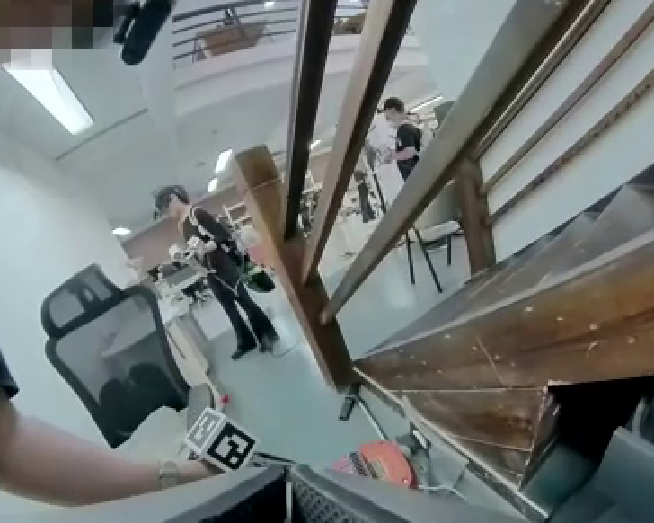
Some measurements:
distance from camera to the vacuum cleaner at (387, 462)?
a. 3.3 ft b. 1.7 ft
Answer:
b
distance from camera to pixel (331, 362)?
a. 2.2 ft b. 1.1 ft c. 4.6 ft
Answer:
c
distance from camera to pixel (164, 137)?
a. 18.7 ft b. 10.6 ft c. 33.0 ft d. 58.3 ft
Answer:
b
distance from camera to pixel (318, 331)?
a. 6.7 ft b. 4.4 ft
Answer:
b
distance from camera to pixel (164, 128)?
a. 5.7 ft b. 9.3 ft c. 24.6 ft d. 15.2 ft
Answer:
b
